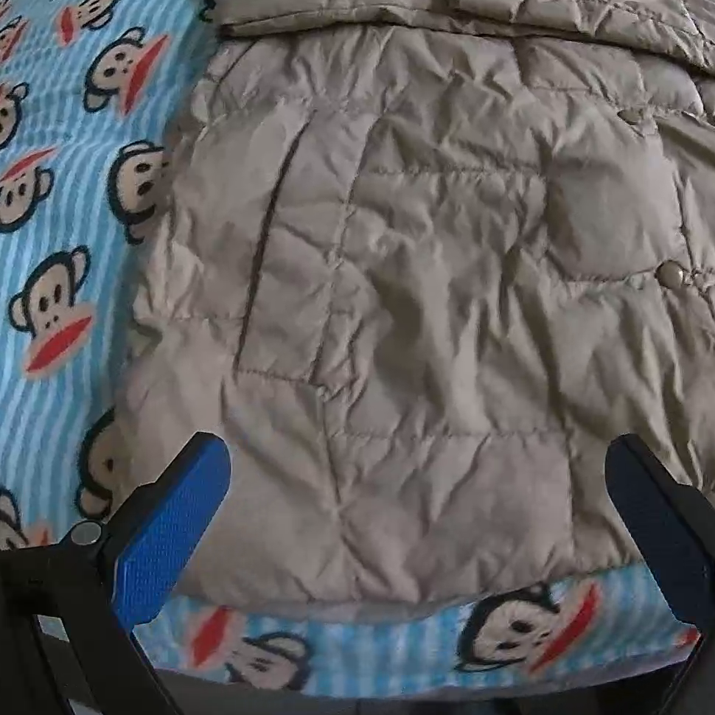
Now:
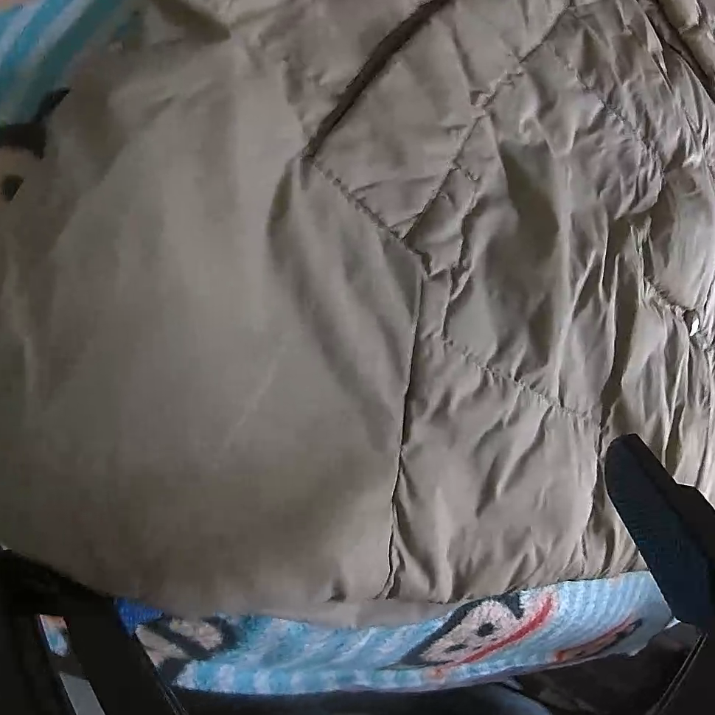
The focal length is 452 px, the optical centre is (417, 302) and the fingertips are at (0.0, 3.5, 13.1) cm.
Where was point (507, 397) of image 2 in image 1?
[416, 452]
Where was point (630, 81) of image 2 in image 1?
[449, 136]
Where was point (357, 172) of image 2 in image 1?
[264, 359]
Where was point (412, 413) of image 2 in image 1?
[338, 485]
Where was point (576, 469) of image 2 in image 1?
[528, 482]
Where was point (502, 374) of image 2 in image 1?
[407, 437]
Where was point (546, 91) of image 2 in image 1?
[380, 206]
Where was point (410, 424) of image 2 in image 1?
[338, 492]
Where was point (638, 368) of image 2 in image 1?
[581, 366]
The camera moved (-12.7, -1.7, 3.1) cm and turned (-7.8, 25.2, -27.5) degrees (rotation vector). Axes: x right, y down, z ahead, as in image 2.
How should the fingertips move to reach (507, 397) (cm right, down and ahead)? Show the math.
In image 1: (416, 452)
Lens distortion: small
With the camera's turn undone = (416, 452) rotated by (7.8, -25.2, 27.5) degrees = (149, 334)
Shift in x = 149 - 507 = -358 px
Pixels from centre = 149 - 417 = -268 px
Depth = (focal length * move right - pixels from centre * move ahead) / shift = (452 * (-12.7) - (-268) * 3.1) / (-358) = (-5740.4 - (-830.8)) / (-358) = -4909.6 / (-358) = 13.7 cm
Right of the camera = (x - centre x) * depth / focal length = (507 - 417) * 13.7 / 452 = 2.7 cm
Down from the camera = (y - centre y) * depth / focal length = (397 - 302) * 13.7 / 452 = 2.9 cm
From the fingertips = (right, down, depth) - fingertips = (2.7, 2.9, 13.7) - (0.0, 3.5, 13.1) = (2.7, -0.6, 0.6) cm
Would the fingertips close on that exact spot? maybe
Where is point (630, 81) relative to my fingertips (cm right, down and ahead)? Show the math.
In image 1: (449, 136)
Lens distortion: too large to triangulate
Depth by eye: about 17.9 cm
Right of the camera: about 10.1 cm
Down from the camera: about -10.5 cm
From the fingertips = (right, down, depth) - fingertips = (10.1, -10.5, 17.9) - (0.0, 3.5, 13.1) = (10.1, -14.0, 4.8) cm
Would the fingertips close on that exact spot? no
